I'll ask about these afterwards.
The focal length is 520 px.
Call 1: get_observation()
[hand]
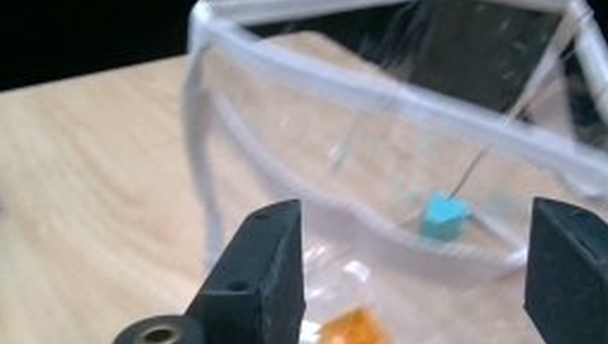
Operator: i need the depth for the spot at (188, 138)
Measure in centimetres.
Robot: 24.8 centimetres.
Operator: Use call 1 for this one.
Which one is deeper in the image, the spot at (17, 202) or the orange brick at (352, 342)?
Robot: The spot at (17, 202).
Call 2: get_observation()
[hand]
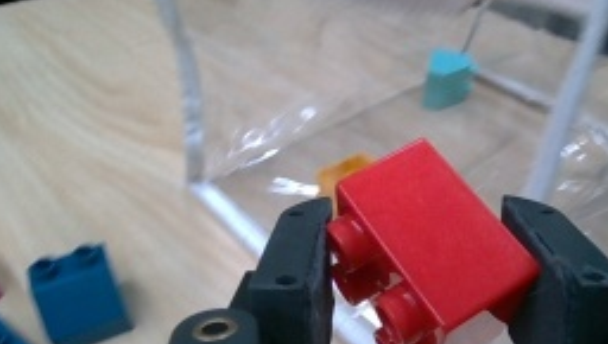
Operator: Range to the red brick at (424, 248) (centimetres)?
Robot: 8.2 centimetres.
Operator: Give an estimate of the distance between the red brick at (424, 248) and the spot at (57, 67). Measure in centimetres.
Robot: 42.6 centimetres.
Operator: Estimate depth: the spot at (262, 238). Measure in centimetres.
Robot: 27.5 centimetres.
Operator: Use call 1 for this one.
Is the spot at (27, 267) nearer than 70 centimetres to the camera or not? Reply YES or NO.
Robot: YES.
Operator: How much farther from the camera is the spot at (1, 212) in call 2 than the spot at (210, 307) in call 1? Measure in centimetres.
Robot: 24.3 centimetres.
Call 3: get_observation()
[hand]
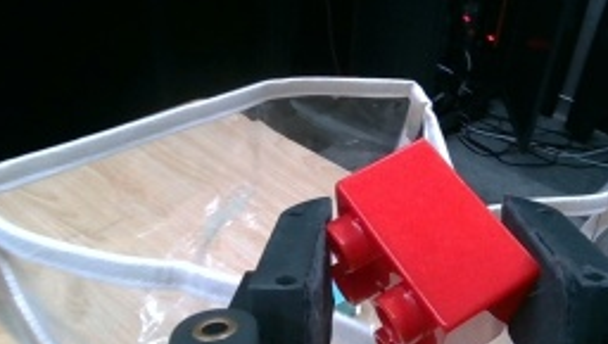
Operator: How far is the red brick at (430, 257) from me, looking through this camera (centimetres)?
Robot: 8.3 centimetres.
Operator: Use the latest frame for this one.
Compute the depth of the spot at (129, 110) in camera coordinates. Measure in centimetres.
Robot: 158.8 centimetres.
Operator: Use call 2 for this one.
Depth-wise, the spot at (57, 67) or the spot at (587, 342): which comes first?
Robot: The spot at (587, 342).
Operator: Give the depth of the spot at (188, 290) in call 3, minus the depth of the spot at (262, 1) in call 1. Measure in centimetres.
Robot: -5.0 centimetres.
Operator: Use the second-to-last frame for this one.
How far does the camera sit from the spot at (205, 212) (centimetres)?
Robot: 30.3 centimetres.
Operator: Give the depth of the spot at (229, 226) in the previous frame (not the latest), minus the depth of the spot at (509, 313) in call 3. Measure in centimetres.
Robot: 20.5 centimetres.
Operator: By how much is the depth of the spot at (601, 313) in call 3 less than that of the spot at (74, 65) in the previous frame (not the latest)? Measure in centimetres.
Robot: 37.8 centimetres.
